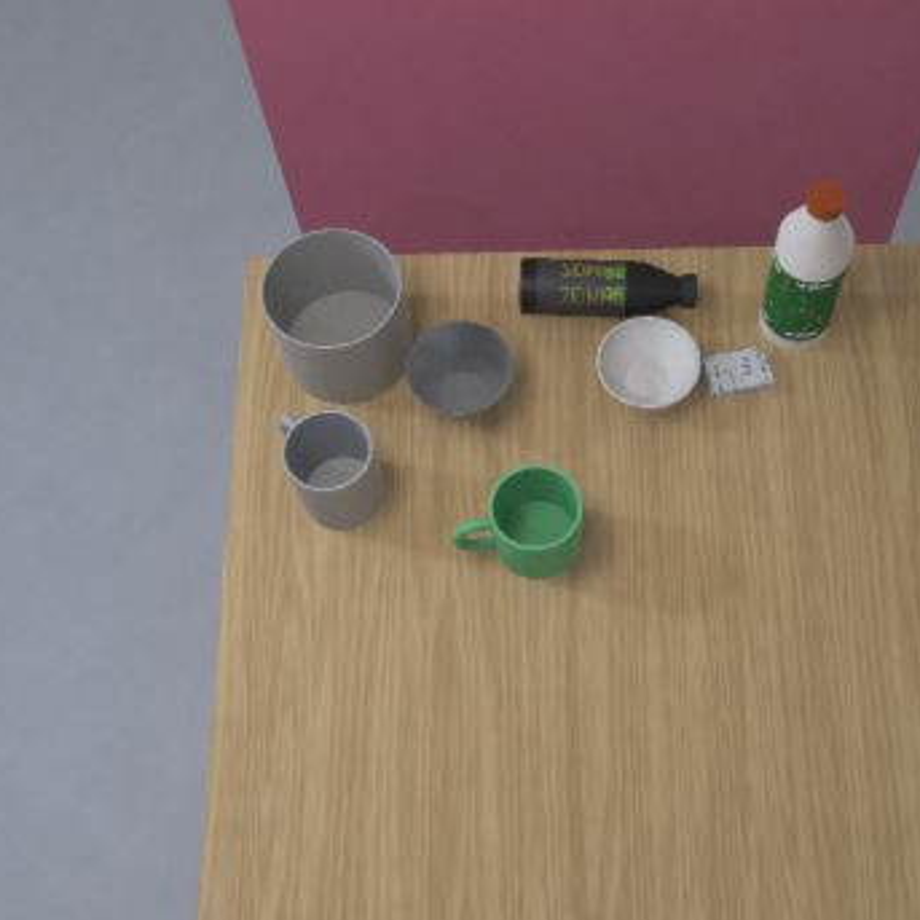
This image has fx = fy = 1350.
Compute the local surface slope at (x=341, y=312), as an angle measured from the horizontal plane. ~0°.
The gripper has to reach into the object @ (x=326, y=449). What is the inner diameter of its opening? ~6.8 centimetres.
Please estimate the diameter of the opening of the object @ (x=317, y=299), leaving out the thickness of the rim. ~11.2 centimetres.
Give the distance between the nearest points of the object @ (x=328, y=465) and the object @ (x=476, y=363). ~5.5 centimetres.
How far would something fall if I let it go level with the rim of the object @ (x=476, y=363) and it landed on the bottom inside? ~4.6 centimetres.
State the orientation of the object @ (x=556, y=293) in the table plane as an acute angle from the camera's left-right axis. ~4°.
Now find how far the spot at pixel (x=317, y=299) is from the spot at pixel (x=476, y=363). ~16.3 centimetres.
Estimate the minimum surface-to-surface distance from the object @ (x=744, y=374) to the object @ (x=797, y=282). ~1.5 centimetres.
